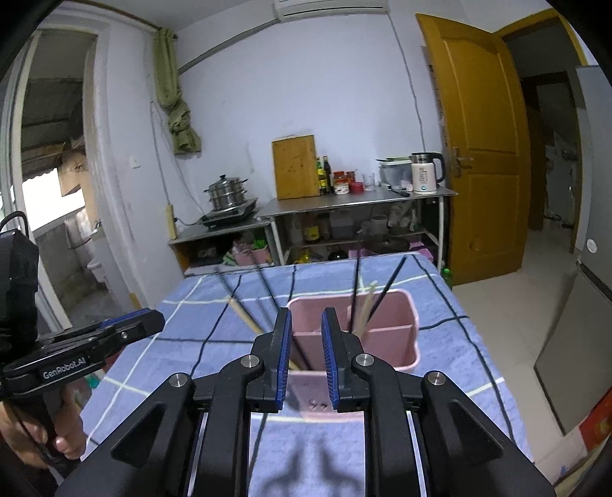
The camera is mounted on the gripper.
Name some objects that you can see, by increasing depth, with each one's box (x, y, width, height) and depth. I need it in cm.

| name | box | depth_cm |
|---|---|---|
| white electric kettle | [410, 152, 35, 42] | 112.6 |
| dark glass bottle | [441, 268, 12, 21] | 130.4 |
| wooden cutting board | [272, 135, 48, 65] | 153.1 |
| clear plastic container | [330, 209, 25, 31] | 159.2 |

